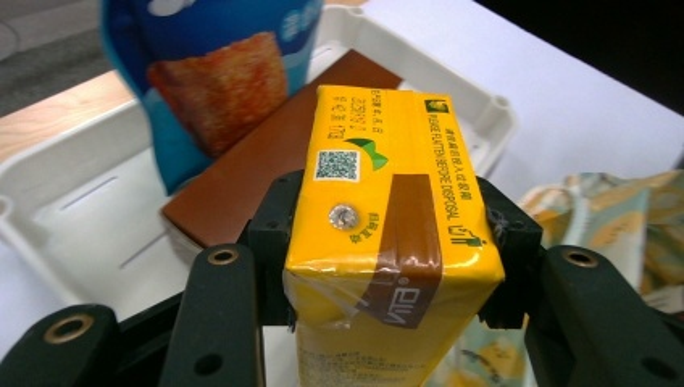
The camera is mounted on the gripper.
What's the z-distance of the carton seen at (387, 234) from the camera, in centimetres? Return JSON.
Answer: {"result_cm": 7.0}
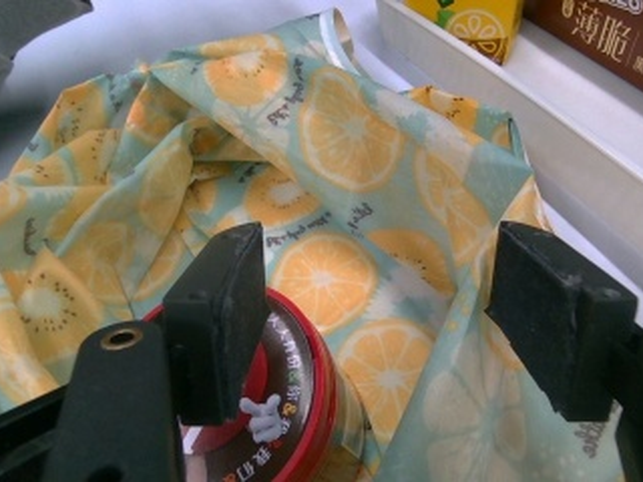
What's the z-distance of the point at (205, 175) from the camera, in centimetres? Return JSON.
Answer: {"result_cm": 25.6}
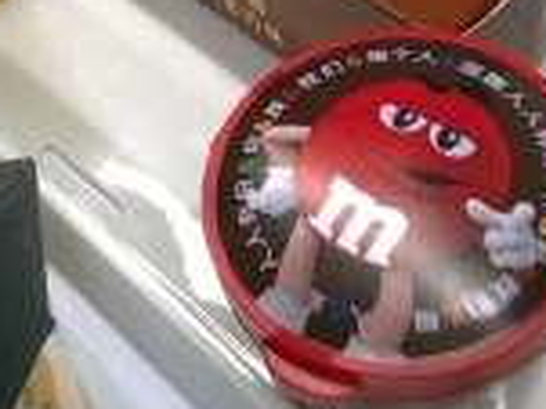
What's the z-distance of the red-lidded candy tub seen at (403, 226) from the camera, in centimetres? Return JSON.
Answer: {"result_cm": 12.1}
